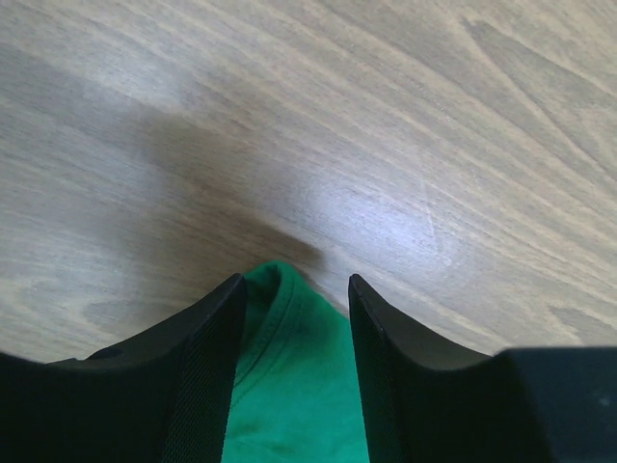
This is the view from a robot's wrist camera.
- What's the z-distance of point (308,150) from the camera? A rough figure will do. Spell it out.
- one hundred fifty millimetres
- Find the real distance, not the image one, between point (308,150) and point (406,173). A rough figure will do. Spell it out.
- forty-five millimetres
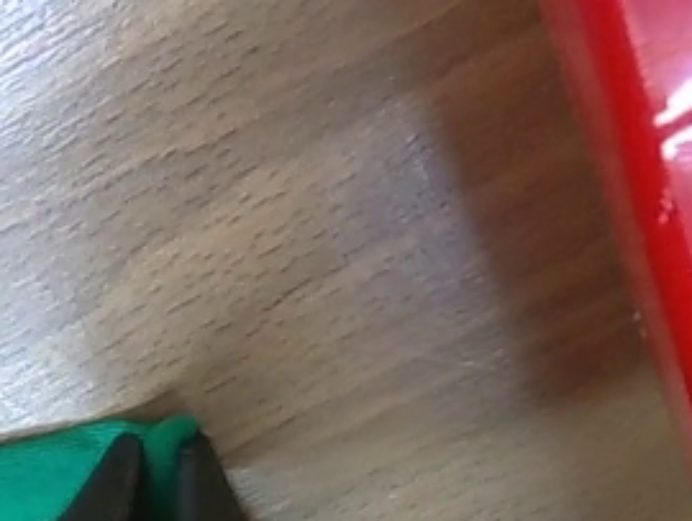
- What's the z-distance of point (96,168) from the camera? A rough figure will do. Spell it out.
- one hundred thirty-three millimetres
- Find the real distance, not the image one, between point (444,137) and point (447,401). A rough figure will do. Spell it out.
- thirty-nine millimetres
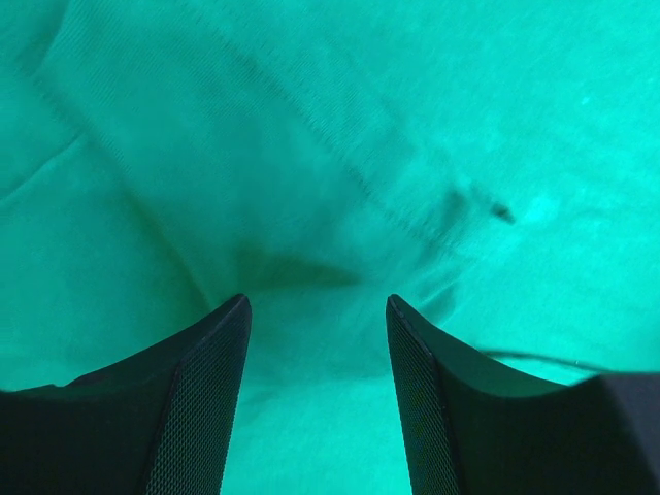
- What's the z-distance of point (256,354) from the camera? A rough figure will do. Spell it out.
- one hundred sixty-six millimetres
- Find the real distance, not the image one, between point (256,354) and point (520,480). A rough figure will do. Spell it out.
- one hundred twenty-nine millimetres
